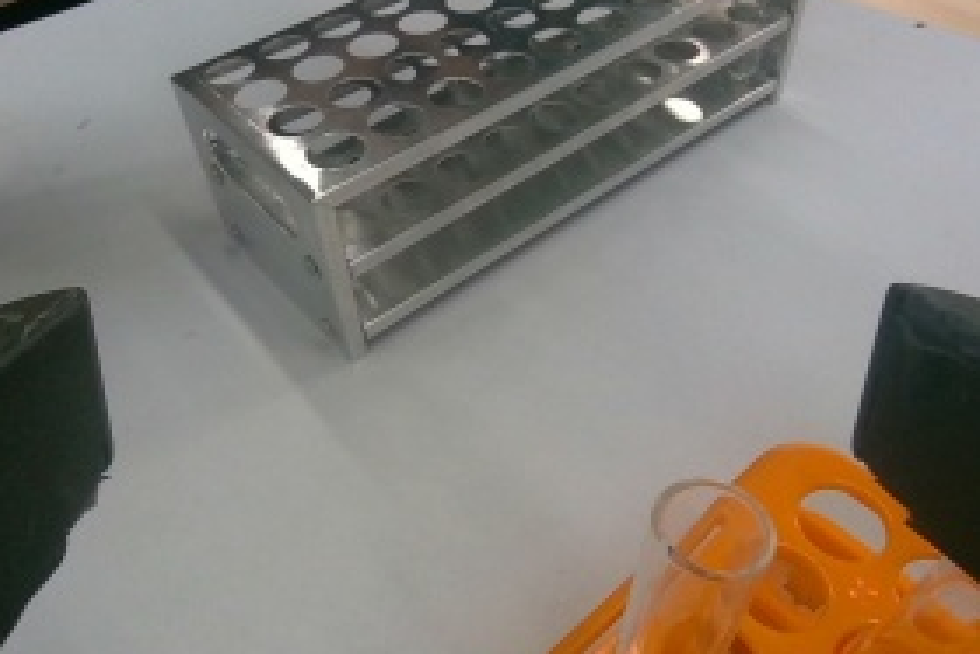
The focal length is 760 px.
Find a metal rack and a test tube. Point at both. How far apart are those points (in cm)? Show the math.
Metal rack: pixel (435, 117), depth ≈ 24.1 cm
Test tube: pixel (712, 536), depth ≈ 10.3 cm
Offset in the image plane ≈ 10.0 cm
Depth offset = 24.1 − 10.3 = 13.8 cm
Total distance = √(offset in the image plane² + depth offset²) = √(10.0² + 13.8²) = 17.0 cm
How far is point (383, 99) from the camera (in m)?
0.250
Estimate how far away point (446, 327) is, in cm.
27.7
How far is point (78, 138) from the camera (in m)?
0.392
